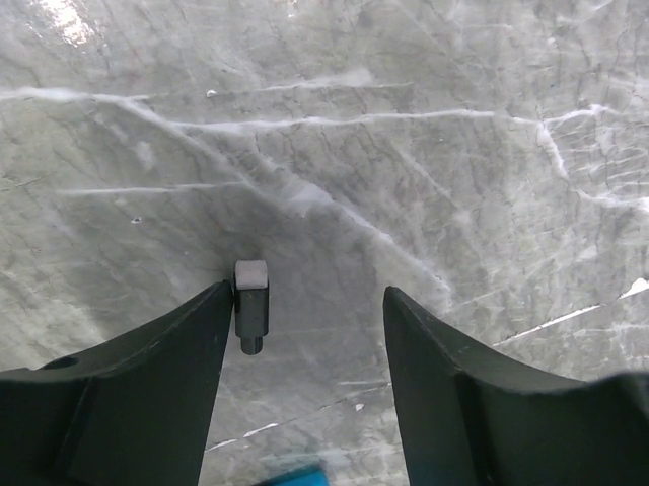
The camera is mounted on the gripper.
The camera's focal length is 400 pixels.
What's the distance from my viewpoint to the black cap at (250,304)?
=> Roughly 15cm from the viewpoint.
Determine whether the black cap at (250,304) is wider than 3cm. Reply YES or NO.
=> NO
